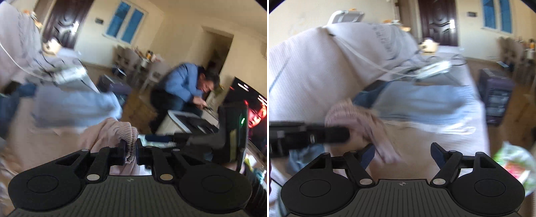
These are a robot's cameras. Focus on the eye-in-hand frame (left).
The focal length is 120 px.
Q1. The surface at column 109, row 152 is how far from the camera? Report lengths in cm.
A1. Roughly 9.0cm from the viewpoint.

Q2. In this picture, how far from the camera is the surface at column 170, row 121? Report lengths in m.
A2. About 0.827m from the camera.

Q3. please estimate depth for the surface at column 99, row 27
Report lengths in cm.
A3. It's 278.0cm away.

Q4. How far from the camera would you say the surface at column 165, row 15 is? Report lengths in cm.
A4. I'd say 315.4cm.

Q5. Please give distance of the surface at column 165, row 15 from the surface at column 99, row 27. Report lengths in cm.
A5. 228.3cm or so.

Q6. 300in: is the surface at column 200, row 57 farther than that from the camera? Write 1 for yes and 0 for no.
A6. 0

